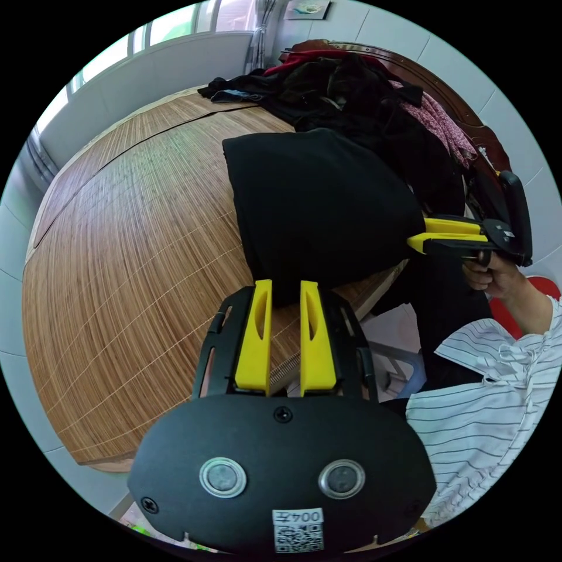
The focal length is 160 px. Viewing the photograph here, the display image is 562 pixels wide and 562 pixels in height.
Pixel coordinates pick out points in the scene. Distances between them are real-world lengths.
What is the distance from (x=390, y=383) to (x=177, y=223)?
1.237 metres

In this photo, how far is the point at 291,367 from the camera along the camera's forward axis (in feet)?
0.691

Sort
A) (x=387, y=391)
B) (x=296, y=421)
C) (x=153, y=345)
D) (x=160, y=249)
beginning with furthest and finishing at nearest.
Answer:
(x=387, y=391), (x=160, y=249), (x=153, y=345), (x=296, y=421)

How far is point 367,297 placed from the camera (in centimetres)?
25.9

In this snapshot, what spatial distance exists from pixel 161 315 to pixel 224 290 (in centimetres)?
10.5

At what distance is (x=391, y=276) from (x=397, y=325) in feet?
2.819

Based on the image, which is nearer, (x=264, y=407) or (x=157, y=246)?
(x=264, y=407)

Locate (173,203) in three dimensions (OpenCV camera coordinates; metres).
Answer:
(-0.215, -0.160, 0.254)

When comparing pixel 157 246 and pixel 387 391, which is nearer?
pixel 157 246

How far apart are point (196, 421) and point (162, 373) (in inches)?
8.50

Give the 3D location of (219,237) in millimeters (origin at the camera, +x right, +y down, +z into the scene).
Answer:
(-105, -78, 248)

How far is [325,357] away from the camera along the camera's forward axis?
0.235ft

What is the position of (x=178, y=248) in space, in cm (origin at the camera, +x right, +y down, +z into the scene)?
(-17.2, -6.0, 23.2)

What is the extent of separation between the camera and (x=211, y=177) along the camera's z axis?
0.286 meters

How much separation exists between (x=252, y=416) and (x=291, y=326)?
0.183 metres

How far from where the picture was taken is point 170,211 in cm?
24.9

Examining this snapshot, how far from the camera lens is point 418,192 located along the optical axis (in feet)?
1.181

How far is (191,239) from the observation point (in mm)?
241

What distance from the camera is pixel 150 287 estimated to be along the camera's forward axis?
0.686 feet

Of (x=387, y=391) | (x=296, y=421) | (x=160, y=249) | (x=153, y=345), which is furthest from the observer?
(x=387, y=391)

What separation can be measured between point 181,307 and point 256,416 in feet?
0.707

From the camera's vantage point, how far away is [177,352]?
0.192m
